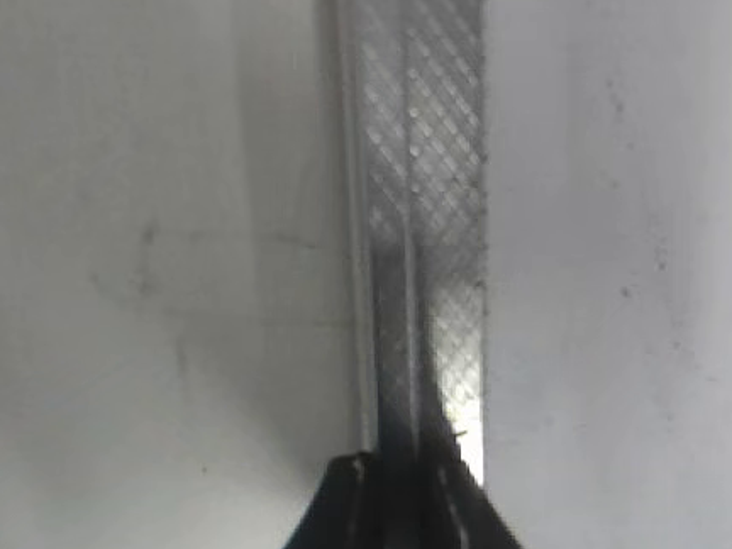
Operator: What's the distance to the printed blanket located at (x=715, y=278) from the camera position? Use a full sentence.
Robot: I can't tell, because I don't see any printed blanket.
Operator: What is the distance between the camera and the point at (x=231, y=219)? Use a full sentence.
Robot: In camera coordinates, the point at (x=231, y=219) has a depth of 11.1 cm.
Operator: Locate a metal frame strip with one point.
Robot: (x=422, y=177)
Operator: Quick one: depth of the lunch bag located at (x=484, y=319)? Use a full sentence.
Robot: I don't see any lunch bag in this image.
